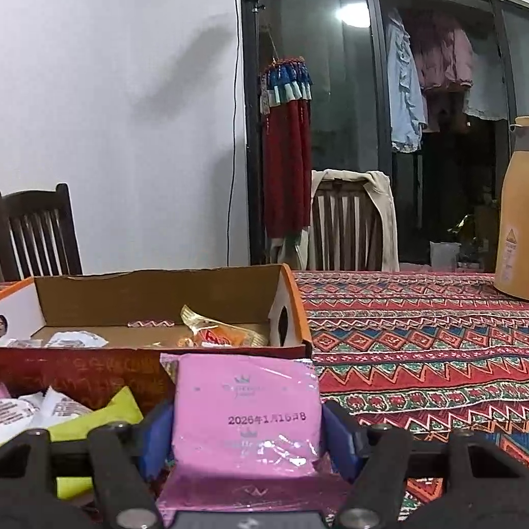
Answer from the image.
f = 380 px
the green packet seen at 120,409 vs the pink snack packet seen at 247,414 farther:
green packet
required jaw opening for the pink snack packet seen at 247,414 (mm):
50
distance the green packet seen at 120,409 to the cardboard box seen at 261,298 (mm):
267
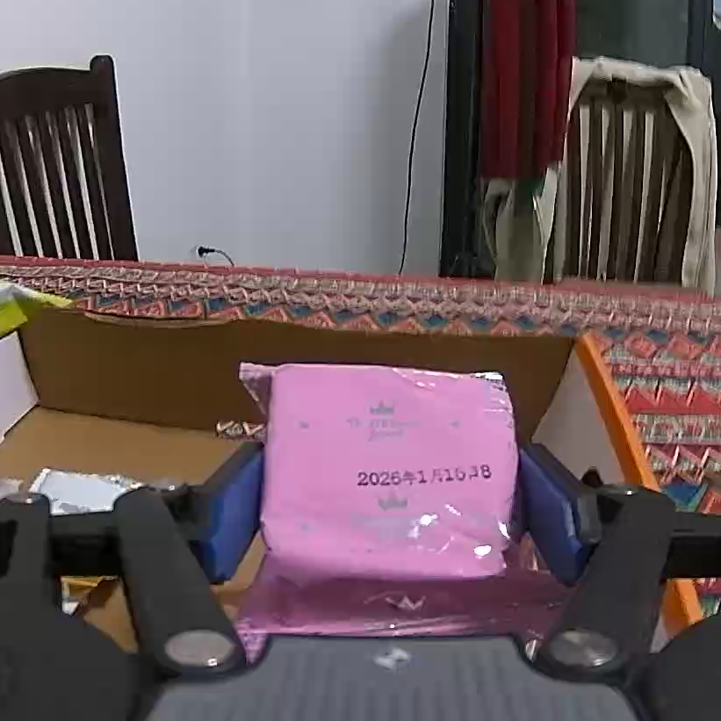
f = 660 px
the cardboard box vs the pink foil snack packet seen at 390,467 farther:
cardboard box
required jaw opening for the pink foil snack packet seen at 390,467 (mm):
50
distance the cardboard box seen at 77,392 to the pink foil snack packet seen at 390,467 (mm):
298
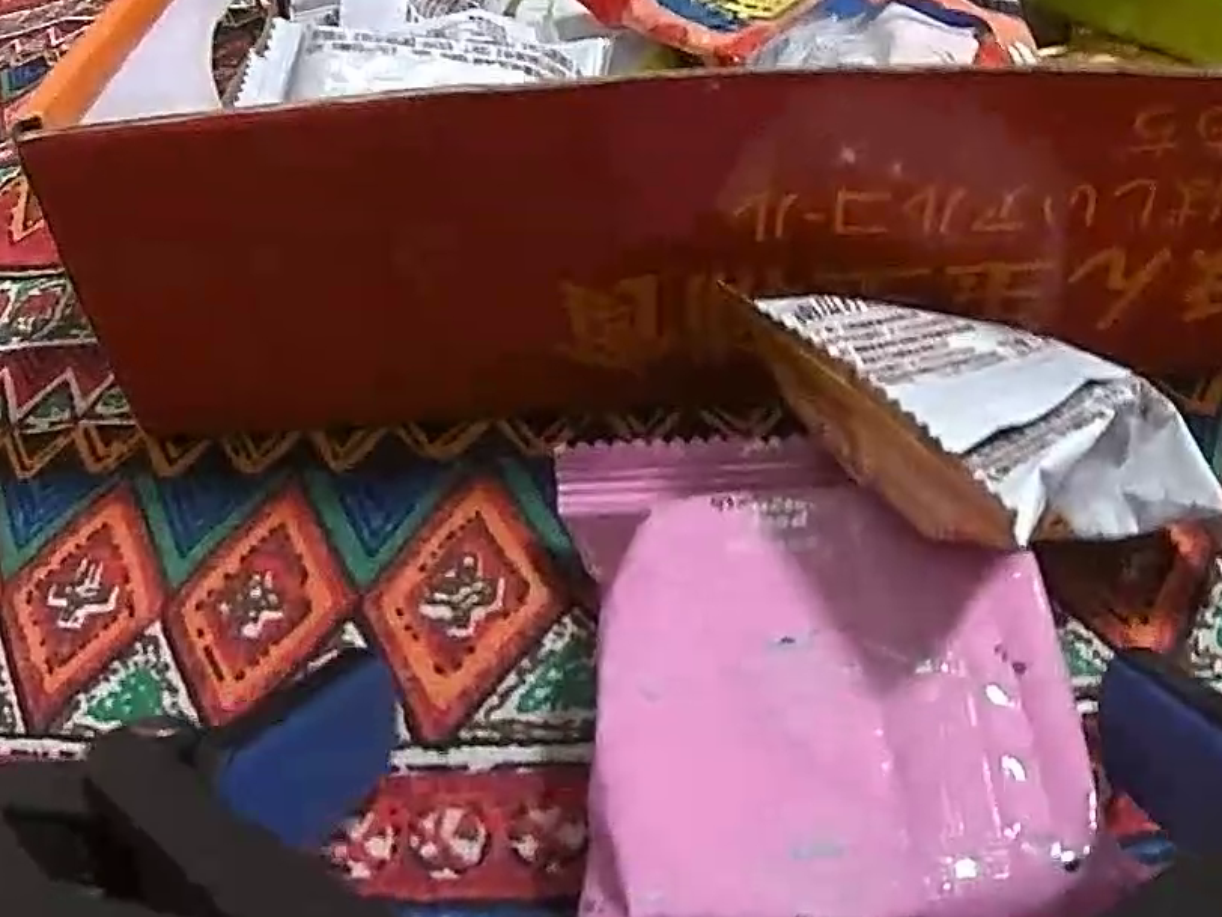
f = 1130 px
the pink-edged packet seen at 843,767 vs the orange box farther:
orange box
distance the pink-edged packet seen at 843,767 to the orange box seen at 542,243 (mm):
91
